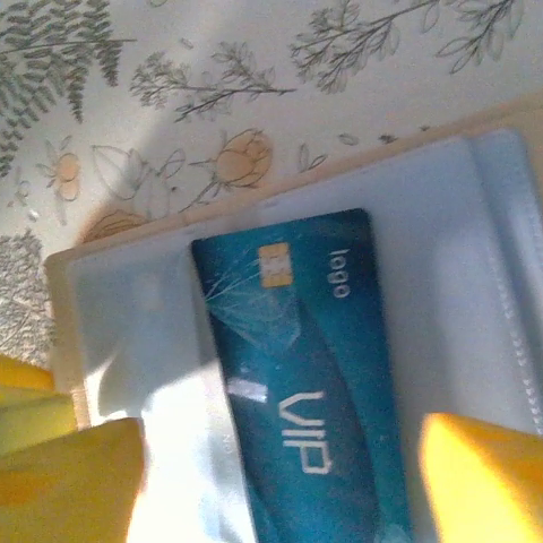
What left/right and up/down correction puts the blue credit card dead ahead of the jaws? The lateral and vertical move bringing the gripper in line with the blue credit card is 0.4 cm right and 0.0 cm up.
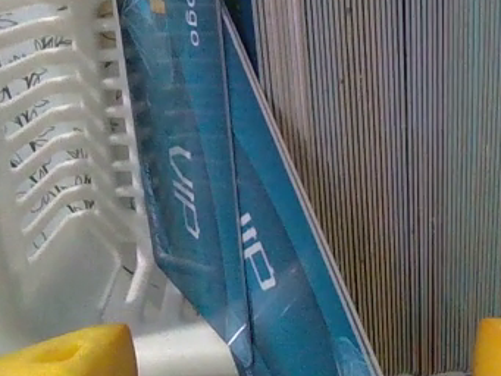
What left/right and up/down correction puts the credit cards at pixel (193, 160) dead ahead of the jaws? The lateral and vertical move bringing the gripper in line with the credit cards is 1.8 cm left and 2.8 cm up.
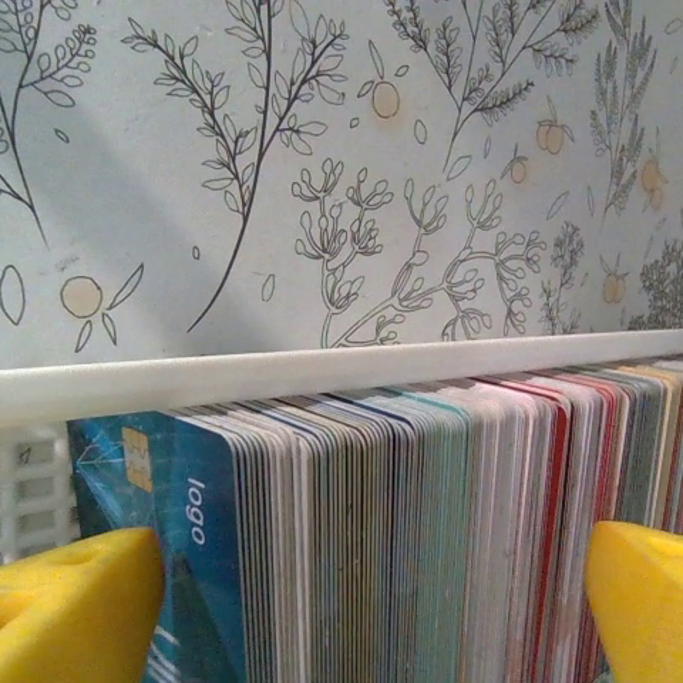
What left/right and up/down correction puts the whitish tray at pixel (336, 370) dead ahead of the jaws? The lateral and vertical move bringing the gripper in line with the whitish tray at pixel (336, 370) is 0.7 cm left and 2.3 cm up.
